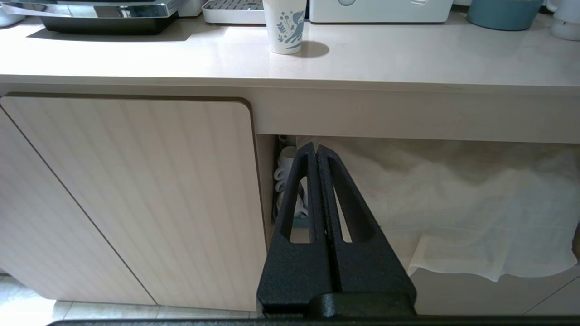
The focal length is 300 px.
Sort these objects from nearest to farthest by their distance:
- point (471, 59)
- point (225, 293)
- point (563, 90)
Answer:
point (563, 90)
point (471, 59)
point (225, 293)

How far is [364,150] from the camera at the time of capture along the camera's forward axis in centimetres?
75.6

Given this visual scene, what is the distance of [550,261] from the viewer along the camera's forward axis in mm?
735

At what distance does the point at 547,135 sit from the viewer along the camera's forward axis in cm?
47.2

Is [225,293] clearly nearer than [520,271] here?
No

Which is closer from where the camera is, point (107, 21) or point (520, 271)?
point (107, 21)

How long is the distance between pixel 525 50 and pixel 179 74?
1.878 ft

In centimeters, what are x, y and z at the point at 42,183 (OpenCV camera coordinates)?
(-51.3, 3.8, 60.3)

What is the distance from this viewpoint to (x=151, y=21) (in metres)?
0.527

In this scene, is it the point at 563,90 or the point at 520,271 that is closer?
the point at 563,90

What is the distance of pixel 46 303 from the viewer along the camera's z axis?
3.476ft

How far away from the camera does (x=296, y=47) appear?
0.487 metres

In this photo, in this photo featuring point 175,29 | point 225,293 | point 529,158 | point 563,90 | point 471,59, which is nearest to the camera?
point 563,90

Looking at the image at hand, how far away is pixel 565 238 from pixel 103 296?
4.539 ft

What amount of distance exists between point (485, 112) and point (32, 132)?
75.1 cm

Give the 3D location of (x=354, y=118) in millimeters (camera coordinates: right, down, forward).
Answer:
(100, -74, 470)

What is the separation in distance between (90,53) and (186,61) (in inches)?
6.92

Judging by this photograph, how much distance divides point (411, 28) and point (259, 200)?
1.482ft

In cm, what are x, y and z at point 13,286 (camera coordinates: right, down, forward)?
(-104.9, 46.0, 110.6)

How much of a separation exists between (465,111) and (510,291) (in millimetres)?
699

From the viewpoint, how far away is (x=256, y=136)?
503mm

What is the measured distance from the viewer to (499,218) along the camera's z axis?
0.707 m

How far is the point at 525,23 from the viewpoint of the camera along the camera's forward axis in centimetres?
56.2
